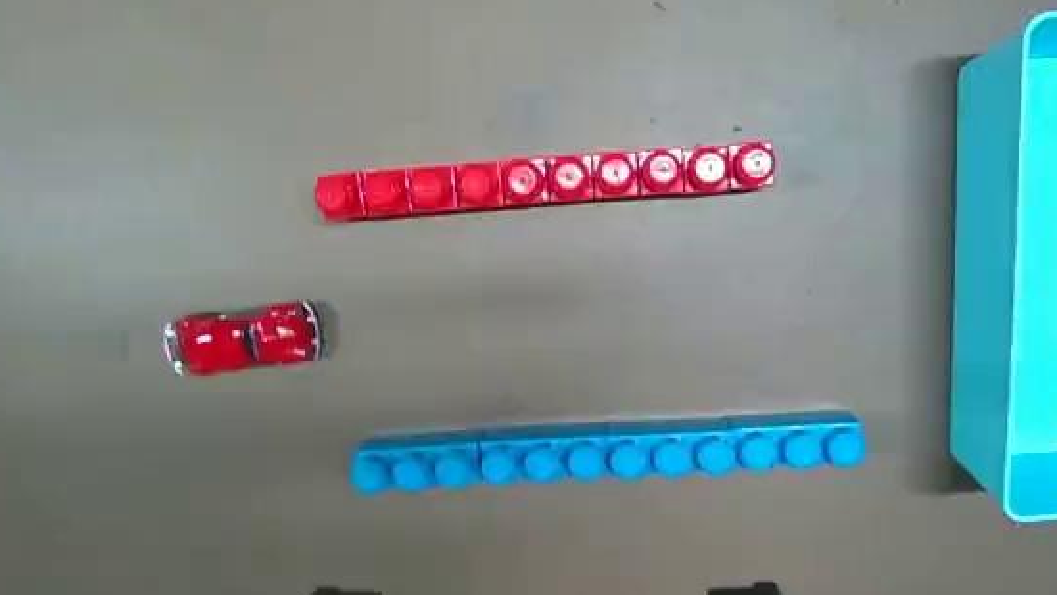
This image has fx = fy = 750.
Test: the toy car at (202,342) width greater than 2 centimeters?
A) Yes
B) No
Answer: A
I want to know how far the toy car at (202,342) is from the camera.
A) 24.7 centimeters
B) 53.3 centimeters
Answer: B
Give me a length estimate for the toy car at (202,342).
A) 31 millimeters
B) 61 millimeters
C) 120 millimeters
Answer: C
